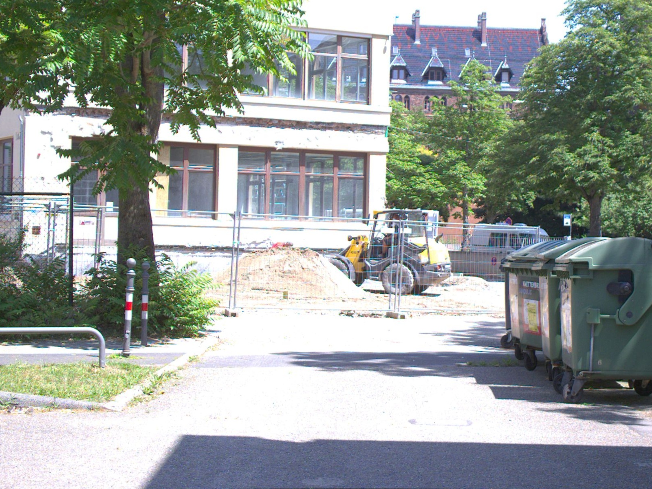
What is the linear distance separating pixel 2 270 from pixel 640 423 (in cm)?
948

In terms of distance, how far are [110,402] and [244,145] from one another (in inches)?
1457

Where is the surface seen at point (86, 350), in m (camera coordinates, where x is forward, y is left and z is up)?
(16.78, 2.87, -1.26)

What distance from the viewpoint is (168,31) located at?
16582 mm

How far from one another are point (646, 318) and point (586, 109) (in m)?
49.4

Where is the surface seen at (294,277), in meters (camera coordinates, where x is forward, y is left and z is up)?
(38.06, 0.85, -0.90)

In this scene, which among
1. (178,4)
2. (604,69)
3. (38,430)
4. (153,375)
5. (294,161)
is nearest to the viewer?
(38,430)

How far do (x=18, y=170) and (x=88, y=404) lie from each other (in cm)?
3817

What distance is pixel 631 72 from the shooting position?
59.5 metres

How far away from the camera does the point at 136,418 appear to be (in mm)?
10709

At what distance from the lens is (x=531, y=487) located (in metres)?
8.12

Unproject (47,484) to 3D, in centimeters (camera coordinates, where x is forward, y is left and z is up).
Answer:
(789, 157, -134)

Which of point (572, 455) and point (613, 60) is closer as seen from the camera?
point (572, 455)

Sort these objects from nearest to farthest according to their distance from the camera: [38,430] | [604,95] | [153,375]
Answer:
[38,430] < [153,375] < [604,95]

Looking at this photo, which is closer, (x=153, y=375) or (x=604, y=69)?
(x=153, y=375)

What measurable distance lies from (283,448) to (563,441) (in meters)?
2.09

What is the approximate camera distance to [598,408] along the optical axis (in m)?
12.1

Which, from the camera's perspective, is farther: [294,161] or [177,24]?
[294,161]

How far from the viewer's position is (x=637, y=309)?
12.0 meters

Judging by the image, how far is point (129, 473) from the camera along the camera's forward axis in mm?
8221

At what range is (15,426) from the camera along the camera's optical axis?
10.1 m

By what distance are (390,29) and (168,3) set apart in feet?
113

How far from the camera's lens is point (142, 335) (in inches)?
717
